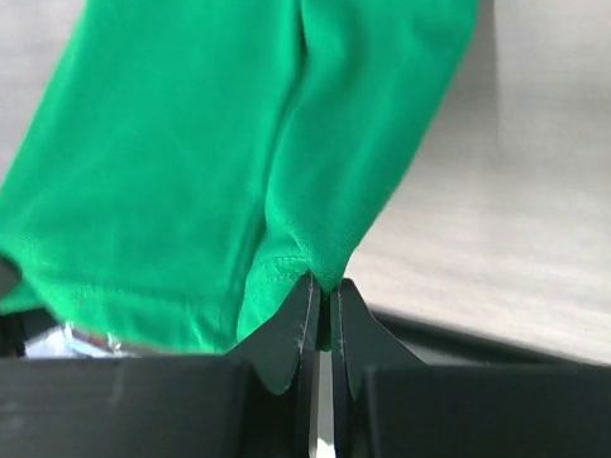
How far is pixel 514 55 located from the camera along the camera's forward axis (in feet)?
0.695

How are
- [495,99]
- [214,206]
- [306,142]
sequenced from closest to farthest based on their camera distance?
[306,142] < [214,206] < [495,99]

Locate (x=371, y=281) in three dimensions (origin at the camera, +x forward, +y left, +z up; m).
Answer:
(0.297, -0.040, -0.032)

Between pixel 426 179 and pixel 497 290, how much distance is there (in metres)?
0.069

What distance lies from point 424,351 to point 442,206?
0.092m

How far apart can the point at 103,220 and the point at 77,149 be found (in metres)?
0.032

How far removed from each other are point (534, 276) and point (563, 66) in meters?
0.099

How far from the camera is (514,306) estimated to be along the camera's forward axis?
0.818 feet

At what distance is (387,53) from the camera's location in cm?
20.3

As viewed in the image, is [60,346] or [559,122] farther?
[60,346]

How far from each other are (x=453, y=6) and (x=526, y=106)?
5.5 cm

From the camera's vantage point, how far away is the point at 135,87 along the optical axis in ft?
0.684

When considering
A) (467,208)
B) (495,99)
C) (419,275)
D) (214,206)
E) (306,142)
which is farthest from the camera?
(419,275)

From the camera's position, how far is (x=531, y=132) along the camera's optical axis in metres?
0.218

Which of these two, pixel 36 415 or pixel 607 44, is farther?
pixel 607 44

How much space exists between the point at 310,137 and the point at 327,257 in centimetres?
5.9

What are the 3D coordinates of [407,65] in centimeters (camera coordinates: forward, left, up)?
(19.9, -4.2, 6.6)

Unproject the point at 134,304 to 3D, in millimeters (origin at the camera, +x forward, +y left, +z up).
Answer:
(198, 67, -30)

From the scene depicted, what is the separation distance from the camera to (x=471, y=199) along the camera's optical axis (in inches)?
9.62

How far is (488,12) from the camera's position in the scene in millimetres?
212

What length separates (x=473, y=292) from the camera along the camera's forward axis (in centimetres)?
26.0

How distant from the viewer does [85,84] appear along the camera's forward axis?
0.669 ft

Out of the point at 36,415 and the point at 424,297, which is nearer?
the point at 36,415
